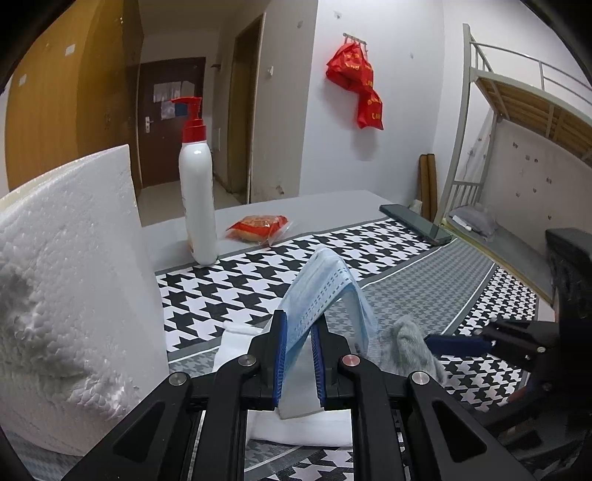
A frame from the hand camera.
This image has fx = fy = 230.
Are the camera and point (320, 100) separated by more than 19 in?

yes

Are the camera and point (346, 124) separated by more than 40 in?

yes

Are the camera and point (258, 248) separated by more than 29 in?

no

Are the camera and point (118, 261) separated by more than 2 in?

yes

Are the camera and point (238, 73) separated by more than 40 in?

yes

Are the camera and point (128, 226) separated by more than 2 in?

yes

